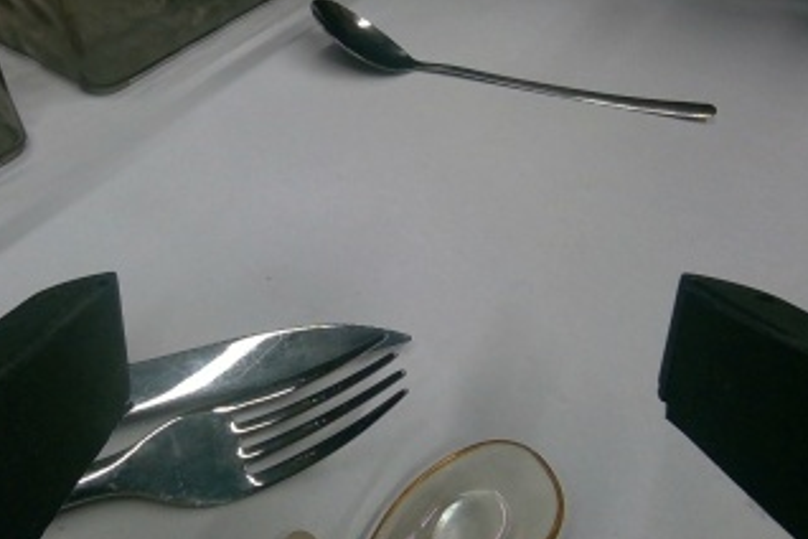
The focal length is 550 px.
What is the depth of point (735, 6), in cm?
32.6
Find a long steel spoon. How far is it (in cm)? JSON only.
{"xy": [351, 31], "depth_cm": 23.3}
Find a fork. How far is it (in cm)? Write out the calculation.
Pixel: (199, 463)
Edges: (224, 408), (250, 494)
Size in the image = √((250 − 224)² + (494 − 408)²) = 90 px
True size ≈ 2.1 cm
Depth = focal length × true size ÷ size in the image = 550 × 2.1 ÷ 90 = 12.8 cm
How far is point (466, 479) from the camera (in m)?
0.132
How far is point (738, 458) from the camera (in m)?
0.069
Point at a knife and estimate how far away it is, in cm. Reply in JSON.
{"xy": [184, 382], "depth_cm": 13.8}
